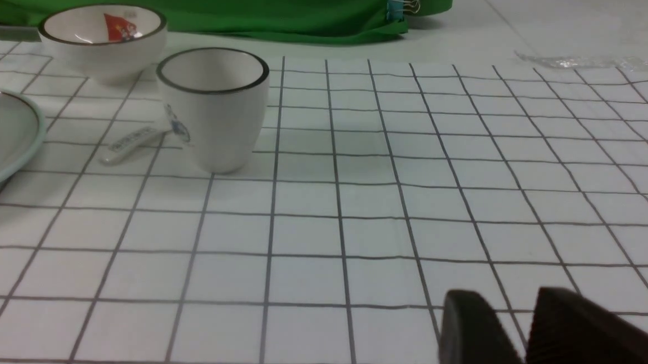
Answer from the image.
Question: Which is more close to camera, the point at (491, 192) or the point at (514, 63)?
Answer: the point at (491, 192)

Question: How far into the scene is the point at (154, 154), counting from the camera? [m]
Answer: 0.412 m

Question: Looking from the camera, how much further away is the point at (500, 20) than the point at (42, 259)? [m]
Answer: 0.440 m

